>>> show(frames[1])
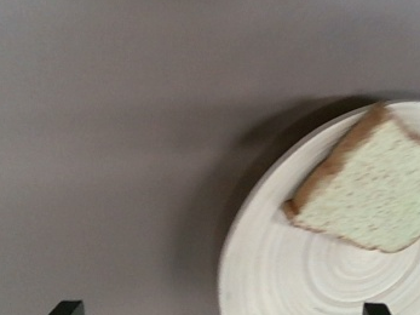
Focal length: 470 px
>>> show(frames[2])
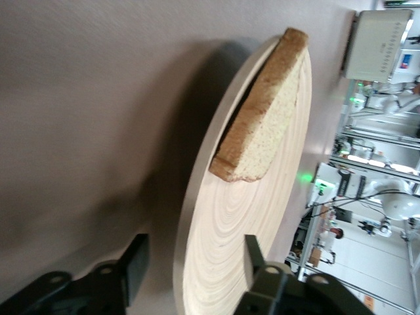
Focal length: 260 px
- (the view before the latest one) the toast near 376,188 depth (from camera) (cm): 37.2
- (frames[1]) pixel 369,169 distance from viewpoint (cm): 35.5
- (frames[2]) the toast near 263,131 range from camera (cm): 19.9
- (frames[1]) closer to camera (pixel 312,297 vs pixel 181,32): pixel 181,32
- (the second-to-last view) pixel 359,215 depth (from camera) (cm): 38.4
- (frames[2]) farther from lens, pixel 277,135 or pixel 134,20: pixel 277,135
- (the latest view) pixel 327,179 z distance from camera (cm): 118.3
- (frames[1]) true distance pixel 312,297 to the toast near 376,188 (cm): 13.2
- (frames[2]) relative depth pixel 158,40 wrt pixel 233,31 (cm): -7.1
